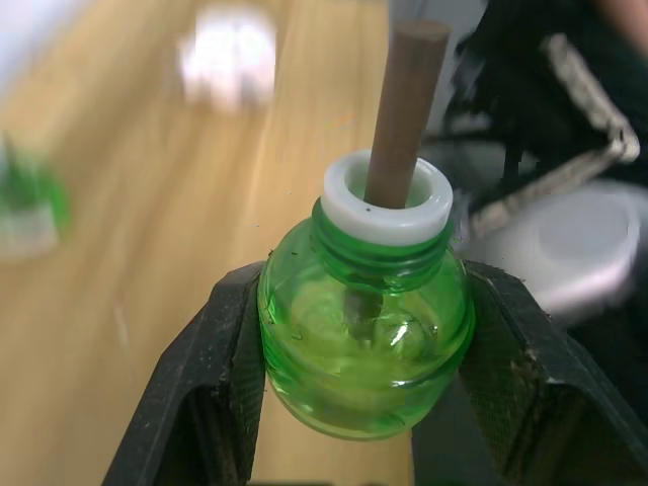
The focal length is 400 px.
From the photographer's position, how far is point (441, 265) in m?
0.074

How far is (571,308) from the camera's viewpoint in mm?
264

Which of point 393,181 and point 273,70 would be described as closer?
point 393,181

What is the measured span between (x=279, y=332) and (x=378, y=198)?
0.029 m

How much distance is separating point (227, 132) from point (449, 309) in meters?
0.248

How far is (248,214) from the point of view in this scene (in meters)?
0.249

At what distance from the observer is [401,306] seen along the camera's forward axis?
0.070 metres

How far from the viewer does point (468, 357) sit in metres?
0.080

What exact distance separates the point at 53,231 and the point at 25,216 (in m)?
0.019

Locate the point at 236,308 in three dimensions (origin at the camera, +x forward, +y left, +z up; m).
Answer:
(0.071, 0.015, -0.012)

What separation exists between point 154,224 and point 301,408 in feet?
0.604

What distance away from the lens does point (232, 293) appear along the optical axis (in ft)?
0.248

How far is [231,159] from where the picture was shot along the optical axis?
0.892 ft

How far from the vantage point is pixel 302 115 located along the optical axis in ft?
1.010

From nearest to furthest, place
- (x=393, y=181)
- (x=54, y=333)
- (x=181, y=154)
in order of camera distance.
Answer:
1. (x=393, y=181)
2. (x=54, y=333)
3. (x=181, y=154)

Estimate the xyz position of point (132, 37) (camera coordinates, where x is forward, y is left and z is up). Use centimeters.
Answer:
(33.2, 15.6, 16.9)

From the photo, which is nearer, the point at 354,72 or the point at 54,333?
the point at 54,333

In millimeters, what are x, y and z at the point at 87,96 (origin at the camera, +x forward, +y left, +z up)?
(285, 166, 103)

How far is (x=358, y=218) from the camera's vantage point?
0.204ft

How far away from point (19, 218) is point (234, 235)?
117 mm

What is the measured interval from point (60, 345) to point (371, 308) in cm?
18.2

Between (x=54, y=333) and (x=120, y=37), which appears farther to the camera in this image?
(x=120, y=37)

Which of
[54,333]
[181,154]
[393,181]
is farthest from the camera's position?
[181,154]
